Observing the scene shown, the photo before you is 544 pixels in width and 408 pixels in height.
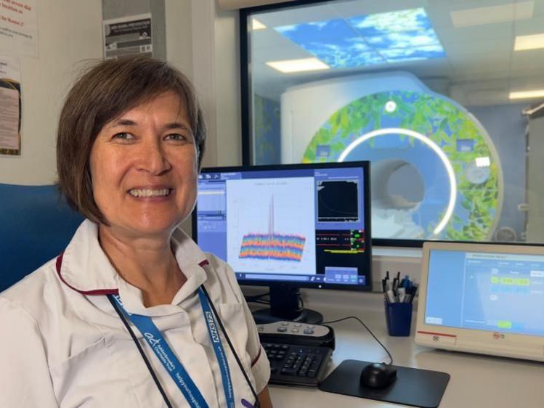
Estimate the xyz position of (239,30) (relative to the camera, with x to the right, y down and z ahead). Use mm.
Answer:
(-141, -746, 2149)

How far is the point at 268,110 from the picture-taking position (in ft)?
7.26

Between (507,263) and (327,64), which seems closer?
(507,263)

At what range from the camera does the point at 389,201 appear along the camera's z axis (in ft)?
6.49

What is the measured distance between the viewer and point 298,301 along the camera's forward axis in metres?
1.65

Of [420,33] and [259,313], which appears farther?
[420,33]

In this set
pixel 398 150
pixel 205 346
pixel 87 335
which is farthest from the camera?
pixel 398 150

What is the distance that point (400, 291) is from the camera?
4.87 feet

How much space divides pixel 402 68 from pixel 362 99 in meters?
0.20

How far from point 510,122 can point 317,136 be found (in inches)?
28.9

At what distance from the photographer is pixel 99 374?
2.65 ft

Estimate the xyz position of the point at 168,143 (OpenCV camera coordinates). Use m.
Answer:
(-0.20, -0.12, 0.96)

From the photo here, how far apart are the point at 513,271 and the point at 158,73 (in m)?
1.01

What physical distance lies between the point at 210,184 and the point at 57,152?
2.43ft

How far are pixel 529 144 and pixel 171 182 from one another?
4.71 ft

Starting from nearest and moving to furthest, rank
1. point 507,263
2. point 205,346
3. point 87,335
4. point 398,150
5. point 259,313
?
point 87,335
point 205,346
point 507,263
point 259,313
point 398,150

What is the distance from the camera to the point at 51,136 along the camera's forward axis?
1.56 m

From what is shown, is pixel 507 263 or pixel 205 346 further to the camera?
pixel 507 263

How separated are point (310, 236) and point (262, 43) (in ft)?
3.46

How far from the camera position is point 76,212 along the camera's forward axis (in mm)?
1043

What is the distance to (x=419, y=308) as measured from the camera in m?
1.37

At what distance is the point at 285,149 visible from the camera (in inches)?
86.1

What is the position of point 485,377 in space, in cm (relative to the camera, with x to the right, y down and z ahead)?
(50, 40, 117)
